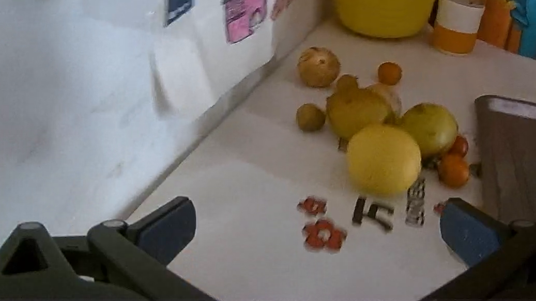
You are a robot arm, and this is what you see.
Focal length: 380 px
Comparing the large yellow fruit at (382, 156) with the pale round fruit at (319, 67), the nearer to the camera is the large yellow fruit.
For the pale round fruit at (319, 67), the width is 5 centimeters.
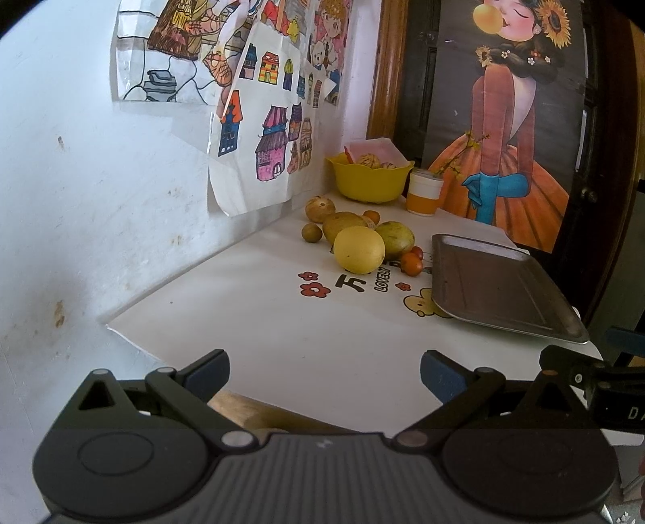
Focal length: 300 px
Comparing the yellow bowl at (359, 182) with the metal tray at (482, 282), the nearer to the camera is the metal tray.
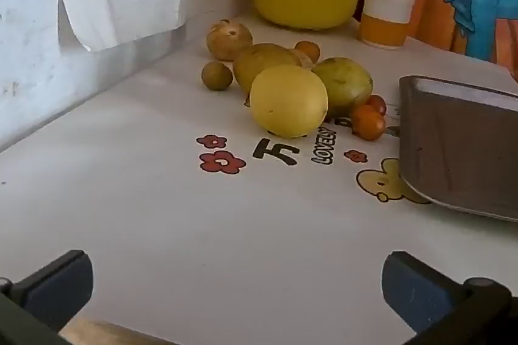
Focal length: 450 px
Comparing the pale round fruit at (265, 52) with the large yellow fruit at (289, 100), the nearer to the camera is the large yellow fruit.
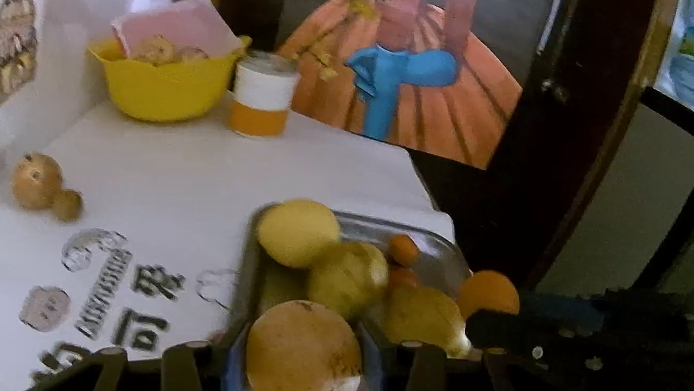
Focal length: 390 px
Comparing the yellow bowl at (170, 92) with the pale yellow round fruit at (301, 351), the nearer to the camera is the pale yellow round fruit.
